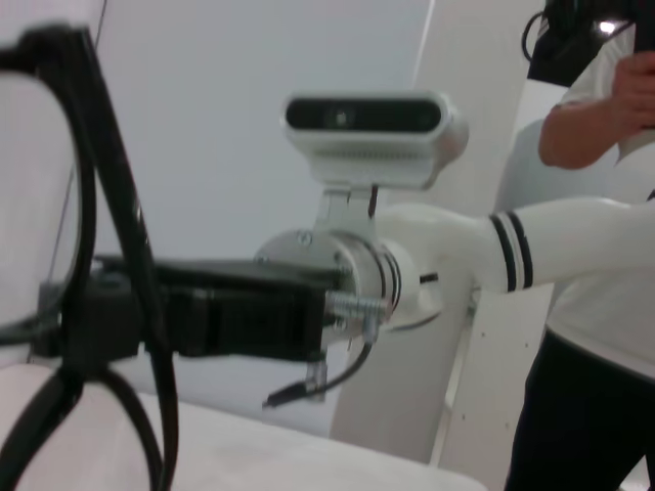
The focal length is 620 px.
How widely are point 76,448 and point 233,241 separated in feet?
0.963

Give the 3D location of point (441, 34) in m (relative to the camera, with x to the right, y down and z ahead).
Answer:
(0.360, -0.641, 1.871)

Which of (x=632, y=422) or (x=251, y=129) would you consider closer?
(x=251, y=129)

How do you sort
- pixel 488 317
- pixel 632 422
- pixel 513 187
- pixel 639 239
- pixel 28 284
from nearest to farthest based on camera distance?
pixel 639 239 → pixel 28 284 → pixel 632 422 → pixel 488 317 → pixel 513 187

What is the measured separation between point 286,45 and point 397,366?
1110 millimetres

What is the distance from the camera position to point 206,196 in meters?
0.767

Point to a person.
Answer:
(585, 135)

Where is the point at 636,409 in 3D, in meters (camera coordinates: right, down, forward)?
(0.477, 0.244, 0.953)

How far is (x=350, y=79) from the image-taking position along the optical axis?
2.470ft

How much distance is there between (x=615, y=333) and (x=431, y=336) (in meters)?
0.822

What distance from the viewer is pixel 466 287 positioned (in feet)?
5.819

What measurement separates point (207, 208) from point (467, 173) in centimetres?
128.6

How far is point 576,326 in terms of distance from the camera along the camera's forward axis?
99.4cm

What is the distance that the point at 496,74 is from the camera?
6.168ft

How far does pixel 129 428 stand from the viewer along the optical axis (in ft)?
2.162

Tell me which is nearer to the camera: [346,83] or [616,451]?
[346,83]

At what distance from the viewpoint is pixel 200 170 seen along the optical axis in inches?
30.17

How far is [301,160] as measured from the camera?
76.0cm
